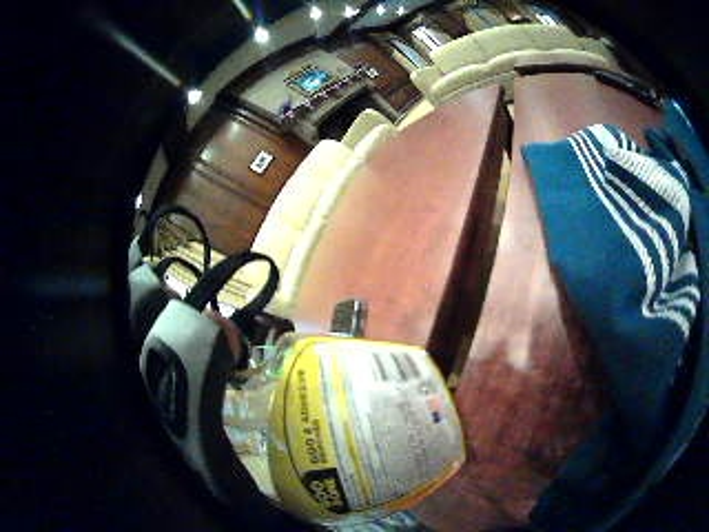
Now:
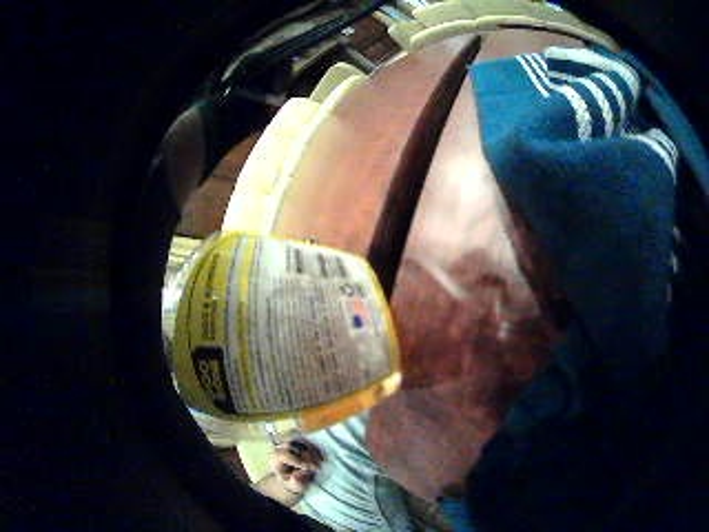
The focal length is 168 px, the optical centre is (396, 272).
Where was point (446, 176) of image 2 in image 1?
[513, 273]
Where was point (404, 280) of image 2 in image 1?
[470, 370]
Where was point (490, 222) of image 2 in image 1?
[553, 329]
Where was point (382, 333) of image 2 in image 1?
[452, 422]
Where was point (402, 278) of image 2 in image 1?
[468, 368]
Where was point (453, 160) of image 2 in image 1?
[519, 256]
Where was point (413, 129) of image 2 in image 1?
[469, 206]
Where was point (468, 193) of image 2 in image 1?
[535, 297]
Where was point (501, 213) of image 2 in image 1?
[563, 322]
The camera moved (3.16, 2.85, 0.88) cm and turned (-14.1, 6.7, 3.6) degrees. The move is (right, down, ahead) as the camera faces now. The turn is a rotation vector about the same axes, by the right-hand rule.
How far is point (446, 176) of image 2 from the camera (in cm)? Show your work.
In image 1: (513, 273)
Lens distortion: too large to triangulate
Depth by eye ≈ 8.5 cm
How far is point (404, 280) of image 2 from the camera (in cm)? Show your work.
In image 1: (470, 370)
Lens distortion: too large to triangulate
Depth by eye ≈ 9.3 cm
